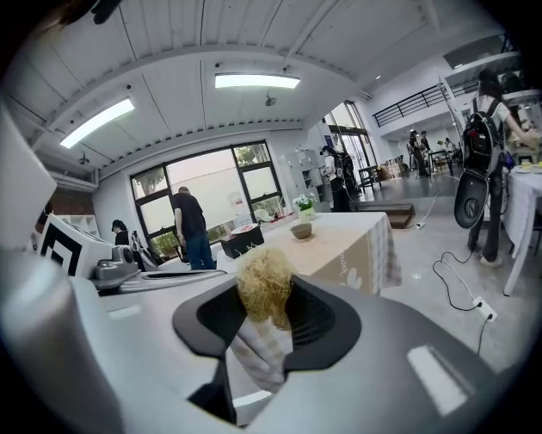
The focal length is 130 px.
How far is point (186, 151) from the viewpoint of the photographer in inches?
93.42

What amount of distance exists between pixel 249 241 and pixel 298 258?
306 millimetres

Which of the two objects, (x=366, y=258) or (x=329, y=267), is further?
(x=366, y=258)

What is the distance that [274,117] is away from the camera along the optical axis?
269.2 cm

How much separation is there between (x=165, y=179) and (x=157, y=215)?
84.0 centimetres

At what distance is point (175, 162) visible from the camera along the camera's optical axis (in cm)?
243.5

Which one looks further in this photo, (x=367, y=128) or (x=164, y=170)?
(x=367, y=128)

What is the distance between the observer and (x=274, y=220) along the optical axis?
3.01 meters

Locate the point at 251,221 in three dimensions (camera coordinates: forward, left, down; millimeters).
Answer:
(2559, 387, 95)

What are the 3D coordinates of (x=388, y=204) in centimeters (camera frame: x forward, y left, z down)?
(210.3, -240.6, -23.3)

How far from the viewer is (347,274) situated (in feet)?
1.28

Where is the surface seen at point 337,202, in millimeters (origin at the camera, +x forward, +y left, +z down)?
(2304, -1276, -266)

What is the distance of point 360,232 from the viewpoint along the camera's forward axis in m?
0.45

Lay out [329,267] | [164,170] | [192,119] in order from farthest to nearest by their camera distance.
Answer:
[164,170], [192,119], [329,267]

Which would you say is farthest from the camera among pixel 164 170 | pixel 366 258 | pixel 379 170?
pixel 379 170

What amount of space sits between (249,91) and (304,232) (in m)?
2.50

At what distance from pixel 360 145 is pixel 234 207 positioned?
5.36m

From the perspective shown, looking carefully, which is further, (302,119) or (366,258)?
(302,119)

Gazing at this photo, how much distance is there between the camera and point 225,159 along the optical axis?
2856mm

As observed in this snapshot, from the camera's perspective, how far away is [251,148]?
120.69 inches

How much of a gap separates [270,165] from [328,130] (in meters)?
2.53

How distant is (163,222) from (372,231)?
345.5 centimetres

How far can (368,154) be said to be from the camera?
13.650 ft
